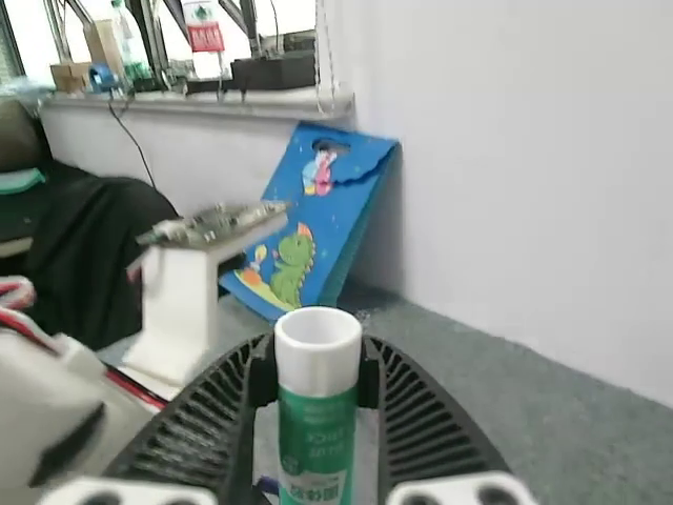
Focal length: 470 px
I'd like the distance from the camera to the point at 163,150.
110.6 cm

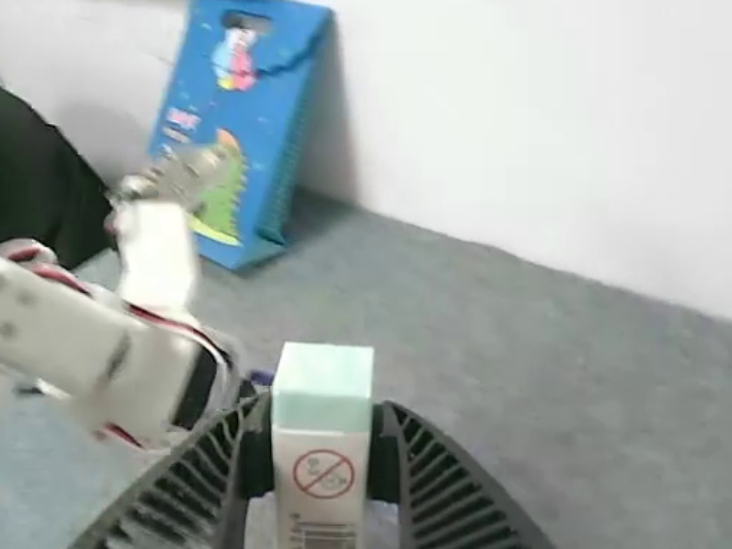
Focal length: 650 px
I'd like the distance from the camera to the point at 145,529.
8.8 cm

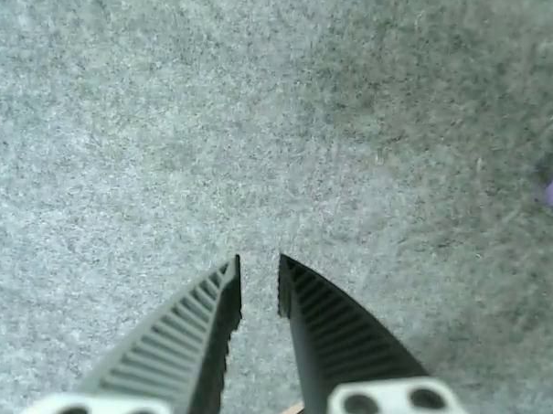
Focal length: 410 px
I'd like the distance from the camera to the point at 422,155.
20.6 cm

